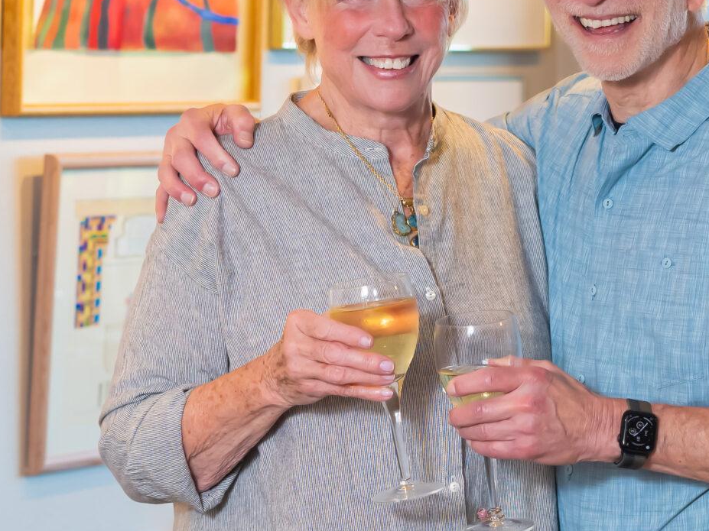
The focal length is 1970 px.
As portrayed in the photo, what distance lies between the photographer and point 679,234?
1842 mm

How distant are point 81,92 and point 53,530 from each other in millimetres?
693

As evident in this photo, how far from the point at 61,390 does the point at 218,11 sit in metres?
0.72

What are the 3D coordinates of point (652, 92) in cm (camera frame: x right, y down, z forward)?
(29, -17, 194)

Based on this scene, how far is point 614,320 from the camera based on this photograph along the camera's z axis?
187 centimetres

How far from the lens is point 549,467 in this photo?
6.22 ft

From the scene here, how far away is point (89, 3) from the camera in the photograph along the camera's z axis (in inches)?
122

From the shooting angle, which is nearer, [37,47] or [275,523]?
[275,523]

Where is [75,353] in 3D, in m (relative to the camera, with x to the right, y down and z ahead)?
(-0.44, 0.14, 3.13)

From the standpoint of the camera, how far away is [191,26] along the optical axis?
3323 millimetres

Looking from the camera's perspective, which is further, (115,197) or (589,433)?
(115,197)

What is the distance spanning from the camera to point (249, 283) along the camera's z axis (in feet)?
5.94

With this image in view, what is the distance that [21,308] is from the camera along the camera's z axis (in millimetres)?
3046

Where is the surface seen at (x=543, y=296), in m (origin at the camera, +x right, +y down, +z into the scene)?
(0.19, 0.03, 1.95)

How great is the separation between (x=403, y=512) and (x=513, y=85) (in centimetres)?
253

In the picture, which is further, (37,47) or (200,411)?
(37,47)

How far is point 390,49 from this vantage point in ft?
5.97

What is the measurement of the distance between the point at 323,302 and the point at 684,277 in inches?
13.4

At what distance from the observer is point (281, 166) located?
6.08 feet

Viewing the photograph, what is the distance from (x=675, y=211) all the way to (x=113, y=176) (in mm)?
1482

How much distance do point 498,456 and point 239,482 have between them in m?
0.27
